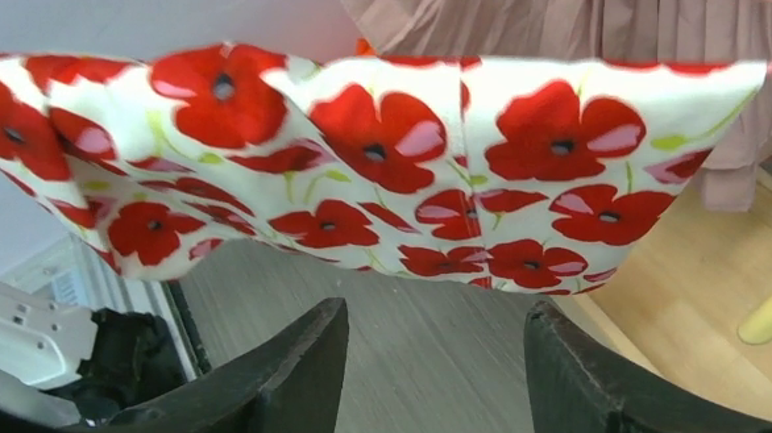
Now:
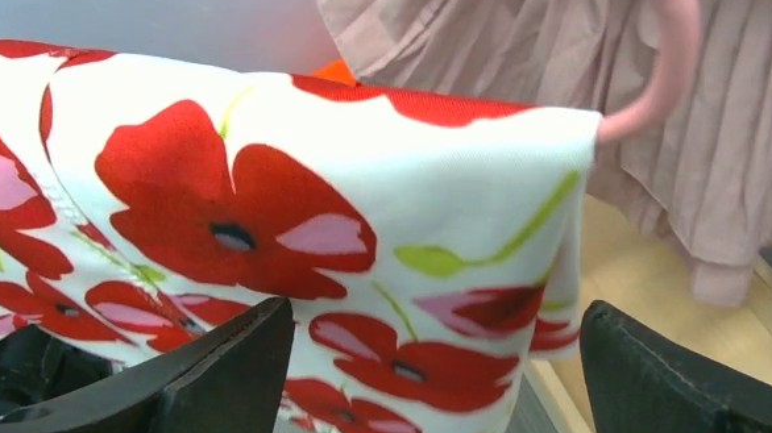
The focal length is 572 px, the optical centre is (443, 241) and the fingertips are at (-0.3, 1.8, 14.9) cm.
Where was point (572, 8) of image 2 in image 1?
out of view
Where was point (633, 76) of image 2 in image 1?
[622, 10]
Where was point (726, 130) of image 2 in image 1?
[710, 42]
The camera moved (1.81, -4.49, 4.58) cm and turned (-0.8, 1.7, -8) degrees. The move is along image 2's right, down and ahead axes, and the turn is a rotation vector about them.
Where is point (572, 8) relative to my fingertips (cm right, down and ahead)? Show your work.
In image 1: out of view, so can't triangulate
Depth by eye ≈ 30.6 cm
Right of the camera = (x - centre x) * depth / focal length = (572 - 443) * 30.6 / 572 = 6.9 cm
Down from the camera = (y - centre y) * depth / focal length = (8 - 241) * 30.6 / 572 = -12.5 cm
From the fingertips = (right, down, depth) - fingertips = (6.9, -12.5, 30.6) - (-0.3, 1.8, 14.9) = (7.2, -14.3, 15.7) cm
Would the fingertips close on that exact spot? no
